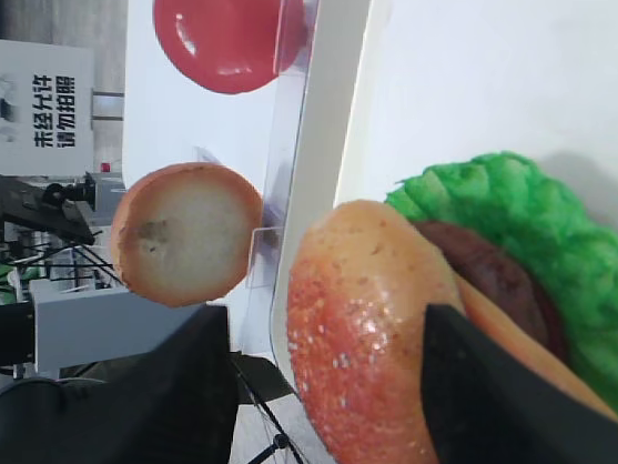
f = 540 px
[INFO] more distant: the surface at (x=519, y=29) or the surface at (x=38, y=391): The surface at (x=38, y=391).
[INFO] spatial distance the surface at (x=600, y=194) to the surface at (x=484, y=387): 119 millimetres.
[INFO] sensor-to-surface at (x=63, y=82) distance: 2502 millimetres.
[INFO] the surface at (x=600, y=194) camera depth: 174 millimetres.
[INFO] closest to lens, the surface at (x=19, y=63) or the surface at (x=591, y=218): The surface at (x=591, y=218).
[INFO] real distance the surface at (x=519, y=29) to the surface at (x=19, y=63): 2659 millimetres.
[INFO] the surface at (x=484, y=387) observed depth: 83 millimetres.
